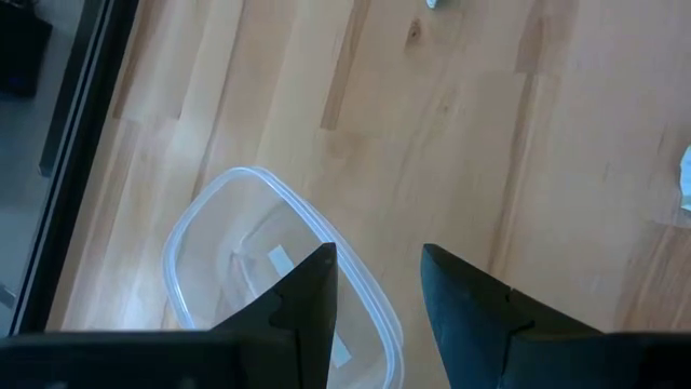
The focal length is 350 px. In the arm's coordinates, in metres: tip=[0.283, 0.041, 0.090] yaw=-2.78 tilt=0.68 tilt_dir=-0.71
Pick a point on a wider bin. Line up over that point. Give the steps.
Wider bin: pixel (248, 230)
Where the gripper would land: (425, 268)
Gap right in the image ≈ -0.116 m
Gap up in the image ≈ 0.026 m
Image right, in the arm's axes = (cos(yaw), sin(yaw)) = (cos(-2.78), sin(-2.78)) = (-0.935, -0.354)
Image up, in the arm's axes = (-sin(yaw), cos(yaw)) = (0.354, -0.935)
Move = gap right × image right + gap up × image up = -0.116 × (-0.935, -0.354) + 0.026 × (0.354, -0.935) = (0.118, 0.017) m
New position = tip + move = (0.283, 0.041) + (0.118, 0.017) = (0.401, 0.058) m
Distance to move = √(0.118² + 0.017²) = 0.119 m
Lined up to begin with (within 0.02 m)? 0.119 ≥ 0.02, so no
